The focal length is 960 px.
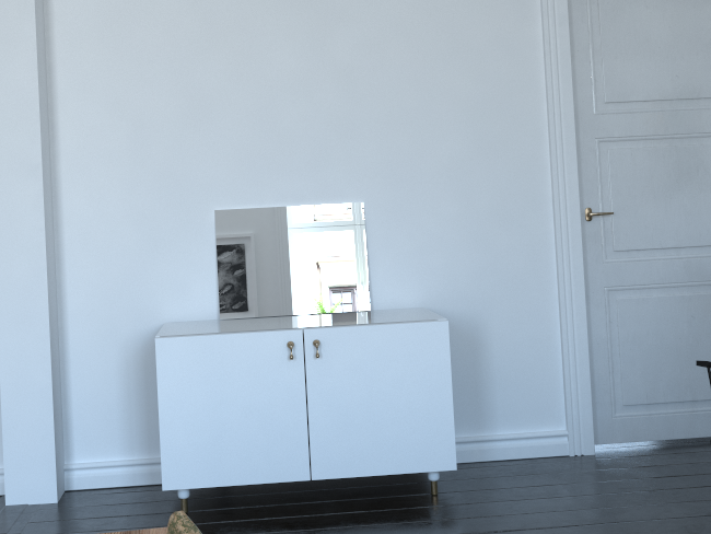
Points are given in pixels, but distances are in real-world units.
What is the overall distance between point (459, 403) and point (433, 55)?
164cm

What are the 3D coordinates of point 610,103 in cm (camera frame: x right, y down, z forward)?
(124, -80, 470)

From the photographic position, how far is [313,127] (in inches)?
176

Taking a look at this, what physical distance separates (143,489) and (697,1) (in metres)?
3.50

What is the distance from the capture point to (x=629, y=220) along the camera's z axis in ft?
15.5

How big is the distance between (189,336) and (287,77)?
4.39 feet

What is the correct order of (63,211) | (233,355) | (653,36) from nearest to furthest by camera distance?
(233,355)
(63,211)
(653,36)

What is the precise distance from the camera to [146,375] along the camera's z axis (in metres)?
4.44

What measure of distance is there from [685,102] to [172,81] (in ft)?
8.14

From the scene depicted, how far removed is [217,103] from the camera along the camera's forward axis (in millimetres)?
4412

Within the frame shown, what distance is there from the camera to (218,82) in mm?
4411

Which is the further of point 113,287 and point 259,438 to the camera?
point 113,287

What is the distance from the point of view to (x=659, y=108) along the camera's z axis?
186 inches

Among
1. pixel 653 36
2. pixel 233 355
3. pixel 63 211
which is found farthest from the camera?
pixel 653 36

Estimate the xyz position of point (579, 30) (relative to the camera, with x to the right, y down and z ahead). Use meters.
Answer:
(1.08, -1.15, 4.66)

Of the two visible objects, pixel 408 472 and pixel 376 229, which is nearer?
pixel 408 472

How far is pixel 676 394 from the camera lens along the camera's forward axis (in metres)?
4.81

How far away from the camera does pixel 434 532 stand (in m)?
3.68

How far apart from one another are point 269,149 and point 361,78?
55 centimetres

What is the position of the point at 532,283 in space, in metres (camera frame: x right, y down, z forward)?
(0.83, 0.07, 4.64)

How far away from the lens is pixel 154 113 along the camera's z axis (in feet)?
14.4

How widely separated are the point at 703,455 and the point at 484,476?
104cm

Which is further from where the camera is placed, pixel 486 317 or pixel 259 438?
pixel 486 317
